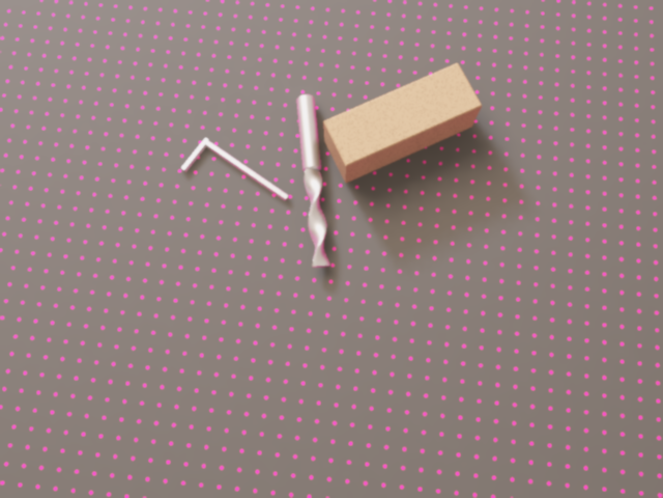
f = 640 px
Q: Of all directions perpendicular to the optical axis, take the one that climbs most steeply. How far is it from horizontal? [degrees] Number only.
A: 13
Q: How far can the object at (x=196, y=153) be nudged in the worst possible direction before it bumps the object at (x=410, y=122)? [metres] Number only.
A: 0.04
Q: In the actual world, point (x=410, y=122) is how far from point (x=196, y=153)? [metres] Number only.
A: 0.15
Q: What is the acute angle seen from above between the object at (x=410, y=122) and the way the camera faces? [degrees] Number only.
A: 68
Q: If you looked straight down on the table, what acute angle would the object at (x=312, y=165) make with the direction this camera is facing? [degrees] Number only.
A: 2
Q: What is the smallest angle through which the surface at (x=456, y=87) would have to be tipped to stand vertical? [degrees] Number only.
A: 90
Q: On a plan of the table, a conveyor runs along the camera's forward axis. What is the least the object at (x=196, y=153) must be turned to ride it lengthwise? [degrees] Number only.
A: 51
